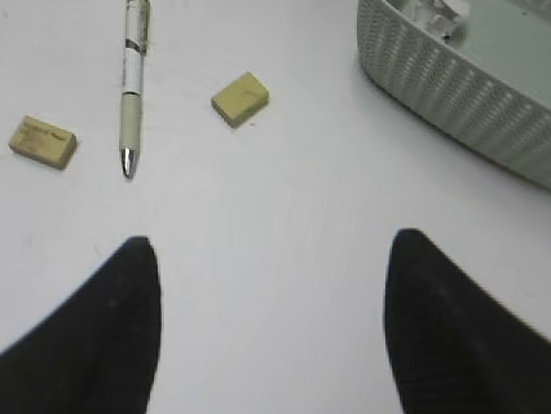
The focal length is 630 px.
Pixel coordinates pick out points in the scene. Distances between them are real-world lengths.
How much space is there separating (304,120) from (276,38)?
6.5 centimetres

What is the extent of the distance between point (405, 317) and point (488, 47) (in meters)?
0.374

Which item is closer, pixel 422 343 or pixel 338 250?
pixel 422 343

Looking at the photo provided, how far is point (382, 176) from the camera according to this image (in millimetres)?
400

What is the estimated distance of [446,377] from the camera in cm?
9.0

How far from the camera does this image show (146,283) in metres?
0.108

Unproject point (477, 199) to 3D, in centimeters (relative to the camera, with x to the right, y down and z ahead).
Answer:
(12.7, -0.5, 40.0)

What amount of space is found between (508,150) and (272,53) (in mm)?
164

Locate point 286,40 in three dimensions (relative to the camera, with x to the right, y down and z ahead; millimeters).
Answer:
(8, -114, 427)

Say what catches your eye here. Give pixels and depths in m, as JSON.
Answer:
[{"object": "crumpled paper", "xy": [442, 8], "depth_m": 0.407}]

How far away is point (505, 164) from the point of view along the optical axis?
0.397 meters

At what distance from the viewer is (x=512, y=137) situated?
14.28 inches

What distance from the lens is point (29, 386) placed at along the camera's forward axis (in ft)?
0.245

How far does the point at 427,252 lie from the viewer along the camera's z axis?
0.108m

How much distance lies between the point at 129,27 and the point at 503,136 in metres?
0.243

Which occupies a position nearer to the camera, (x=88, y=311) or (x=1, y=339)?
(x=88, y=311)

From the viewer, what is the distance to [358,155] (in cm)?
40.3

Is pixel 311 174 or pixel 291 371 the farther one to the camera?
pixel 311 174
